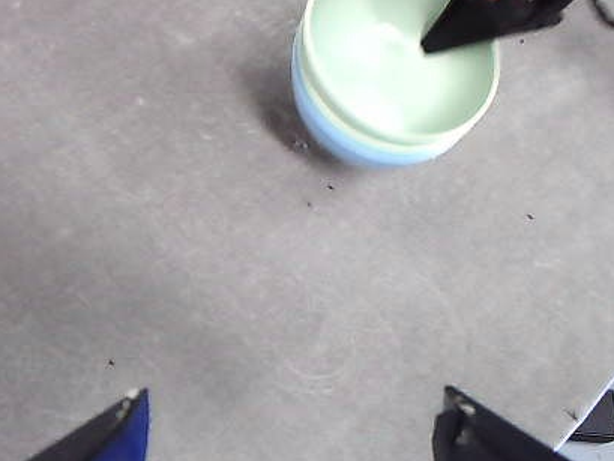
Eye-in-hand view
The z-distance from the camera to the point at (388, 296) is 0.518 meters.
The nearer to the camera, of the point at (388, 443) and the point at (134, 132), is the point at (388, 443).
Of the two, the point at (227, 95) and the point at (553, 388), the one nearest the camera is the point at (553, 388).
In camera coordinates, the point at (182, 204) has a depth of 0.528 meters.
